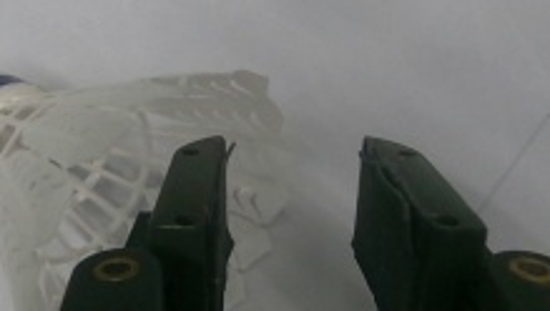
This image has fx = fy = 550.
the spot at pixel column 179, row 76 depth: 14 centimetres.
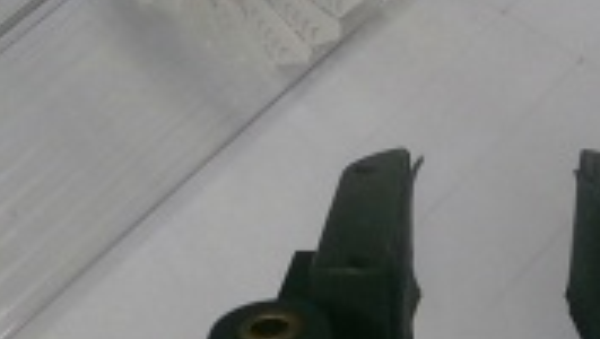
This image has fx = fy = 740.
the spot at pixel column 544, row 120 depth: 20 centimetres.
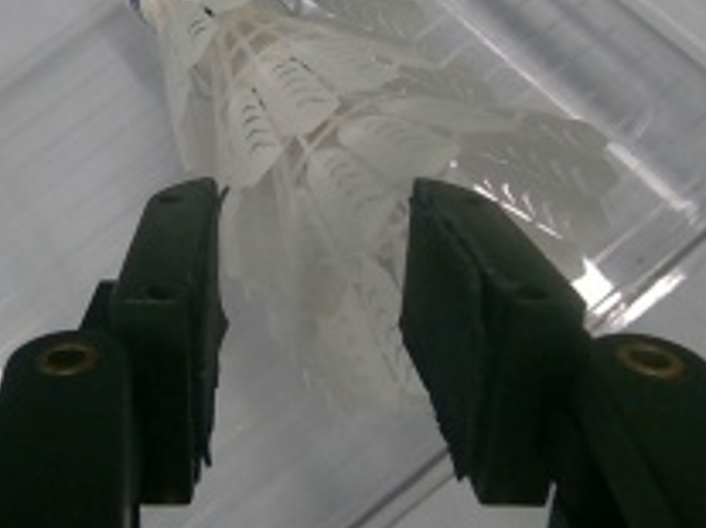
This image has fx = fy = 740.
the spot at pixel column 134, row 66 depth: 20 centimetres.
